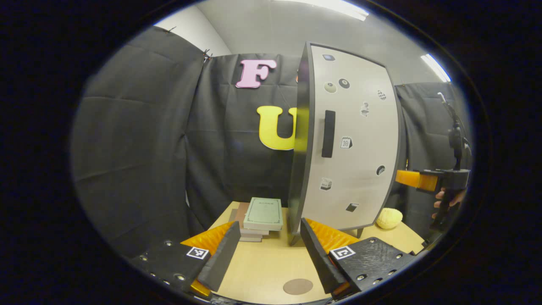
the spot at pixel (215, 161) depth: 85.7 centimeters
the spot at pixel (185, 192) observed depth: 76.8 centimeters
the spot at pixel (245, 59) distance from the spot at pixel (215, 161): 99.3 centimeters
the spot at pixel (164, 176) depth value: 62.9 centimeters
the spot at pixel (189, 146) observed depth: 82.3 centimeters
